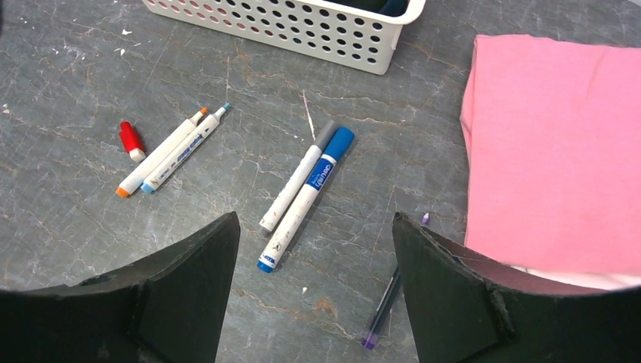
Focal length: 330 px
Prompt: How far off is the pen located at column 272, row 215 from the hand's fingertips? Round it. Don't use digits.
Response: thirteen centimetres

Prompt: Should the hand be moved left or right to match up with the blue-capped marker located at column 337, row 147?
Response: right

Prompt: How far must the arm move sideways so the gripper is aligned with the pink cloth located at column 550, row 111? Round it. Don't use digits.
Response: twenty centimetres right

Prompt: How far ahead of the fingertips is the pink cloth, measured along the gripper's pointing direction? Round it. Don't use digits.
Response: fourteen centimetres

